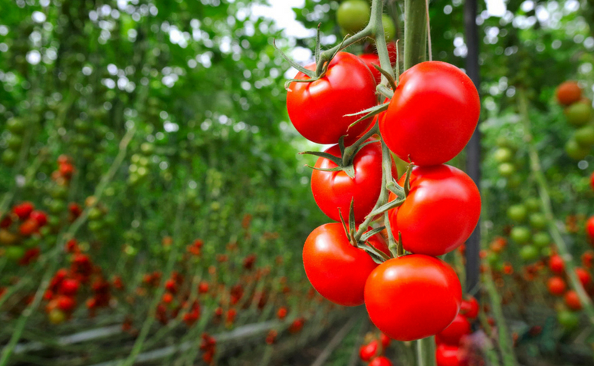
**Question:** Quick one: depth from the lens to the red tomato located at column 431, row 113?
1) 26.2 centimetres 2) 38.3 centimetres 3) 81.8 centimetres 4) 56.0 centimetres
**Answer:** 1

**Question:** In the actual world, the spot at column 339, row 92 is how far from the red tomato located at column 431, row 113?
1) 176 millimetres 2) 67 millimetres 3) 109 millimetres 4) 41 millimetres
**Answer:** 2

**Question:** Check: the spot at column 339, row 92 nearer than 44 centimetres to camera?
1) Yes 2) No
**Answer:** 1

